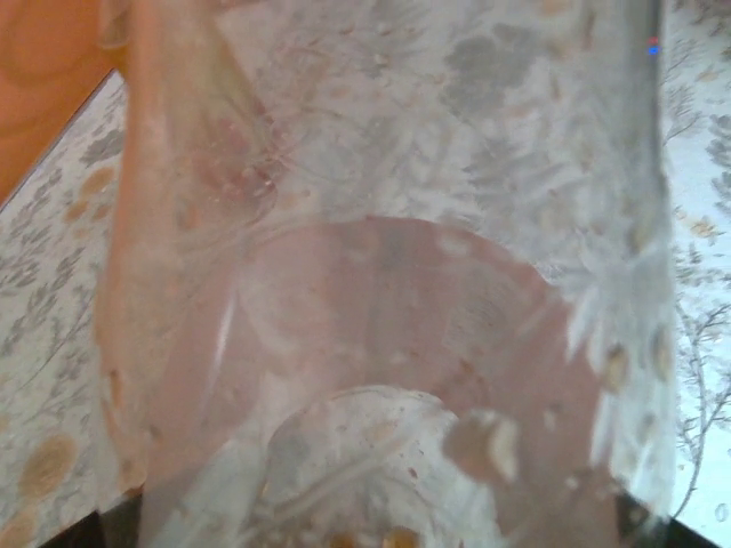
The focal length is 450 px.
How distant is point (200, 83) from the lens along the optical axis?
1.178ft

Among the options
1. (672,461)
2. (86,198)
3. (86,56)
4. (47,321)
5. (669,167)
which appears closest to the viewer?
(672,461)

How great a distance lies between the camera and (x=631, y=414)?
0.20 metres

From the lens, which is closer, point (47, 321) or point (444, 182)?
point (444, 182)

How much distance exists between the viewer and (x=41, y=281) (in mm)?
389

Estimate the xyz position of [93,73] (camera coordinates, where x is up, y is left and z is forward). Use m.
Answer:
(0.283, 0.388, 0.626)

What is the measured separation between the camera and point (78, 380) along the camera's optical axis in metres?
0.31

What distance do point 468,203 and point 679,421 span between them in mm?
165

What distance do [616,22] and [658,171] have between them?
0.16 m

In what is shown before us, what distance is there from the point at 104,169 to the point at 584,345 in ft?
1.57

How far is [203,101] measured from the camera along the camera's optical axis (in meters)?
0.35

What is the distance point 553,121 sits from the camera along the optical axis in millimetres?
315

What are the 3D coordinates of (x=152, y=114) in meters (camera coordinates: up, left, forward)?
(0.127, 0.172, 0.356)

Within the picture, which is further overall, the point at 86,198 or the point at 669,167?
the point at 86,198

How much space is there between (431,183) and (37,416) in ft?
1.04

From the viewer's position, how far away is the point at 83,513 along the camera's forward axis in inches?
9.98

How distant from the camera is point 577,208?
0.888 ft

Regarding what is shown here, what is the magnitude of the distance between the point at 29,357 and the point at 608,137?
0.45 metres

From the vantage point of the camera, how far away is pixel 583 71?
333 millimetres

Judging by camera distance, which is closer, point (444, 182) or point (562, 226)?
point (562, 226)

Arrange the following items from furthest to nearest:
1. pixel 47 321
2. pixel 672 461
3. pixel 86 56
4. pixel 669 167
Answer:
1. pixel 86 56
2. pixel 47 321
3. pixel 669 167
4. pixel 672 461

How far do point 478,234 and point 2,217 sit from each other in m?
0.50

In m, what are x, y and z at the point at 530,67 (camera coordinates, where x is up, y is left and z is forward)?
(0.161, -0.129, 0.347)
